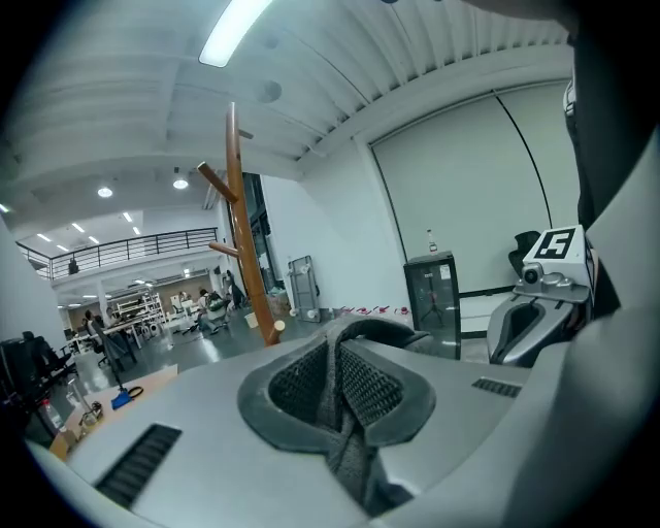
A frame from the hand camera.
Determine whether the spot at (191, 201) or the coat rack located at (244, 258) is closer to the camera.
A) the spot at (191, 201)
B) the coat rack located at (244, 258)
B)
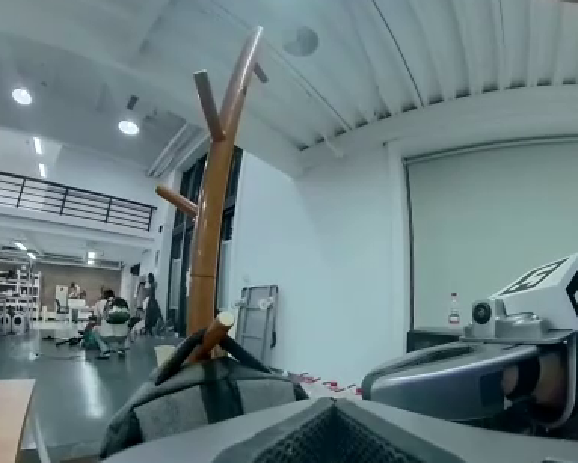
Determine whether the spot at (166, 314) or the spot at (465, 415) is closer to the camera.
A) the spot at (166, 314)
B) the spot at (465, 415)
B)
